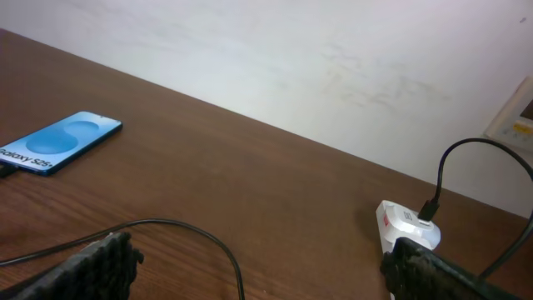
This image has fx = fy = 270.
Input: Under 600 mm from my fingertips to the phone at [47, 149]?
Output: yes
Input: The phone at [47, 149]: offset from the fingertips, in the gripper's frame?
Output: left 282 mm, down 73 mm, forward 241 mm
